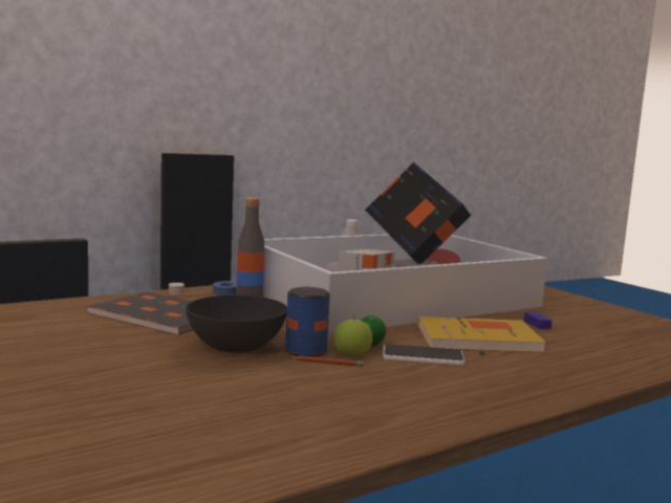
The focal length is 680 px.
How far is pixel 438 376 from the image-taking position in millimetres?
1115

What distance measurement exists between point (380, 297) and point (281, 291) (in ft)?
0.771

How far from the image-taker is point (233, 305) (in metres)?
1.293

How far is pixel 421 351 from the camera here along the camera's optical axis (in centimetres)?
121.4

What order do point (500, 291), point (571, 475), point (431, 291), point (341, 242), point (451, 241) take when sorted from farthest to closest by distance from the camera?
point (571, 475) > point (451, 241) > point (341, 242) > point (500, 291) > point (431, 291)

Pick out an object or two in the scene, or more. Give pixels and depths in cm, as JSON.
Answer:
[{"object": "block", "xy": [538, 321], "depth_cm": 142.8}, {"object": "book", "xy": [147, 311], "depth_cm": 136.3}, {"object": "phone", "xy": [423, 354], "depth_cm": 119.7}, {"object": "bottle", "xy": [251, 253], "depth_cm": 149.5}]

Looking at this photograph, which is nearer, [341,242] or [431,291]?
[431,291]

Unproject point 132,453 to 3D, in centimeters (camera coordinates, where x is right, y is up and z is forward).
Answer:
(-23.9, -23.8, 81.3)

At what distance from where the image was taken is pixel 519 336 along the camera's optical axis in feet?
4.246

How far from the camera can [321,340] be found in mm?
1180

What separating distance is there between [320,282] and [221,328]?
0.864ft

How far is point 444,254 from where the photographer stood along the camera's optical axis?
173.1 cm

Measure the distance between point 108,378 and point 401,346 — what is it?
503mm

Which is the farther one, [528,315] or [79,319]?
[528,315]

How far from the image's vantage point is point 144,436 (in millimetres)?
858

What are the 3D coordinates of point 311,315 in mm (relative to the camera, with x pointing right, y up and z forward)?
(-40, -110, 1163)

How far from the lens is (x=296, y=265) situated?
141.4 centimetres

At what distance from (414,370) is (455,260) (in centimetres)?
61.8
